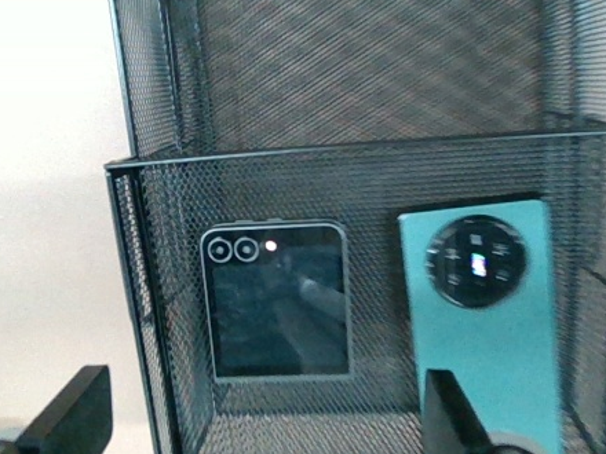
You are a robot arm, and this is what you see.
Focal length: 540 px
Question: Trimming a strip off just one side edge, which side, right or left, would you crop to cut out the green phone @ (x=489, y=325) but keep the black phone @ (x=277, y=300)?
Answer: right

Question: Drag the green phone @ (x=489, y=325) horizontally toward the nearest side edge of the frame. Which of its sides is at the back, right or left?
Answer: left

